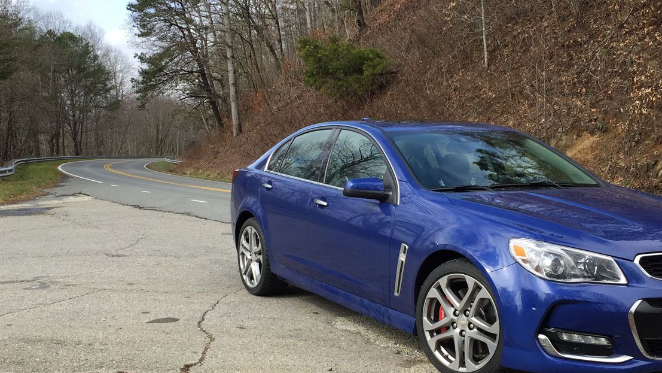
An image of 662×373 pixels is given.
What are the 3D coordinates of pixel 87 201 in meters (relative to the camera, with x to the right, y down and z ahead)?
(-6.19, 0.38, 18.13)

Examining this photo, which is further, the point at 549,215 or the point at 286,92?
the point at 286,92

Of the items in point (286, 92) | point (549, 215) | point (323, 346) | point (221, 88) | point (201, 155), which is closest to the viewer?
point (549, 215)

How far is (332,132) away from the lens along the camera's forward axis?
589cm

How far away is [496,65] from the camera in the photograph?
68.4 feet

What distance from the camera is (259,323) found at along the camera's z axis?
5.57 meters

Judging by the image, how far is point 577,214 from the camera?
4026 mm

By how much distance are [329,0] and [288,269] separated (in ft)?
116

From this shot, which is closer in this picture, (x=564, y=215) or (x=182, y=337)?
(x=564, y=215)

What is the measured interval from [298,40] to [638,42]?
40.9 feet

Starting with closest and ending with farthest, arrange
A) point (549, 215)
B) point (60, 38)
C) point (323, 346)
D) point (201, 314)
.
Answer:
1. point (549, 215)
2. point (323, 346)
3. point (201, 314)
4. point (60, 38)

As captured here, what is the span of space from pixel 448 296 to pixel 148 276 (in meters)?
4.30

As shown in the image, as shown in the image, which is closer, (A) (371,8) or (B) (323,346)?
(B) (323,346)

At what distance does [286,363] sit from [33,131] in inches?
2873

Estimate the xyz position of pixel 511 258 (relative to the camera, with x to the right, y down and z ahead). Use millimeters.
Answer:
(947, 379, 3794)

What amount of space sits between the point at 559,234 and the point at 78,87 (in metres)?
75.9

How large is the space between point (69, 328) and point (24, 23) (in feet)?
204

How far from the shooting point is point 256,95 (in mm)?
39080

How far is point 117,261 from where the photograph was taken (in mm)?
8564

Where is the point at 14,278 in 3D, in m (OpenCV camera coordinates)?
(-3.32, 0.96, 7.52)

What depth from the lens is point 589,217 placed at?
3975 millimetres

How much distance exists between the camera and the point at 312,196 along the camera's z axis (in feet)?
18.2

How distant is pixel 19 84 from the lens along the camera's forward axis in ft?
178
